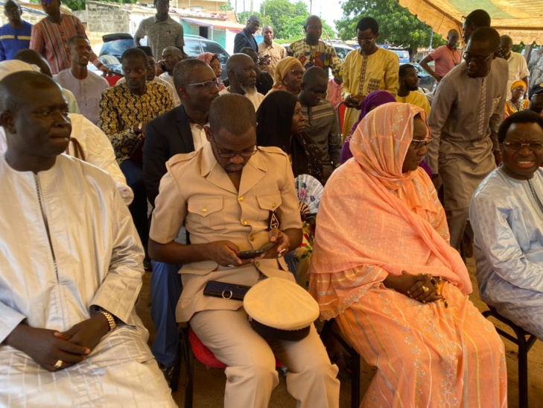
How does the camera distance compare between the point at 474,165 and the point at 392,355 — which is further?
the point at 474,165

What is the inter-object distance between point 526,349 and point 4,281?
2.54 metres

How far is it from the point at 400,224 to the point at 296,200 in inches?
23.6

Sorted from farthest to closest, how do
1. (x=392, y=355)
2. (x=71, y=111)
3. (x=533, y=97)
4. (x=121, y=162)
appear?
(x=533, y=97) > (x=121, y=162) > (x=71, y=111) > (x=392, y=355)

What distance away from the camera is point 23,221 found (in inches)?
71.6

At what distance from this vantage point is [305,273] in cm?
302

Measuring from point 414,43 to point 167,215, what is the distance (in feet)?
74.5

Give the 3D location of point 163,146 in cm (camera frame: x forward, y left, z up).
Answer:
(317, 76, 40)

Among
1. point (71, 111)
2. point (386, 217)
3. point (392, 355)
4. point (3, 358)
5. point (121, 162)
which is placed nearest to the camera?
point (3, 358)

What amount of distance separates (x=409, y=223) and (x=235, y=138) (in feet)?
3.62

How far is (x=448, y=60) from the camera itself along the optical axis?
7.60 metres

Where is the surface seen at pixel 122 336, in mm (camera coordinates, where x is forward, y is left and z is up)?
(1891, 621, -552)

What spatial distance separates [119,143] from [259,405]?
8.63 feet

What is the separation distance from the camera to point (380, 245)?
249 cm

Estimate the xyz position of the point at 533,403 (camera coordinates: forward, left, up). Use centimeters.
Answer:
(274, -158, -120)

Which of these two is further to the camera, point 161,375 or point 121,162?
point 121,162

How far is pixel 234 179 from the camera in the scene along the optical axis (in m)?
2.32

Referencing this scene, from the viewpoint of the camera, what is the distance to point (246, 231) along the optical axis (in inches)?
90.5

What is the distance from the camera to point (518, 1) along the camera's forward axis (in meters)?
6.09

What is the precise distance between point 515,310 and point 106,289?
2141 mm

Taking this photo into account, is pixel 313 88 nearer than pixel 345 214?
No

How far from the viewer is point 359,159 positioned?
260 cm

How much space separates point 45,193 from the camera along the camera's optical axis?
1.86m
